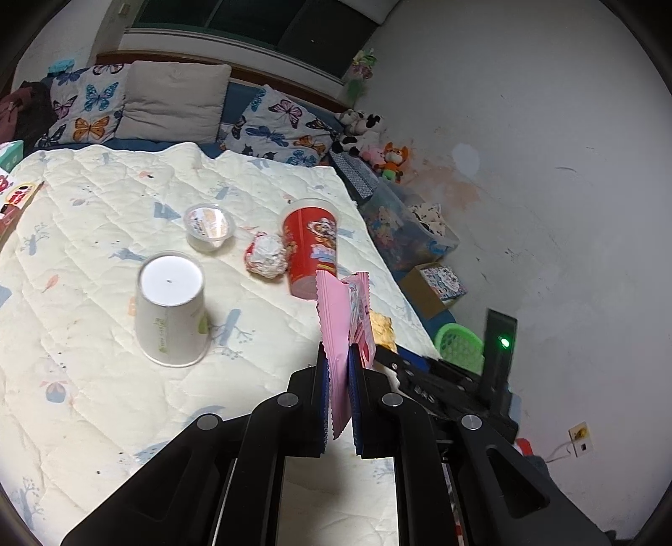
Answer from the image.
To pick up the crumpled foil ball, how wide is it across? I'd put it at 1.9 in.
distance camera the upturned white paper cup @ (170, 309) Roughly 5.7 in from the viewpoint.
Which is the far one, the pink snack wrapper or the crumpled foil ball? The crumpled foil ball is further.
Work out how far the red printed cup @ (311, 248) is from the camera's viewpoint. Roughly 11.8 in.
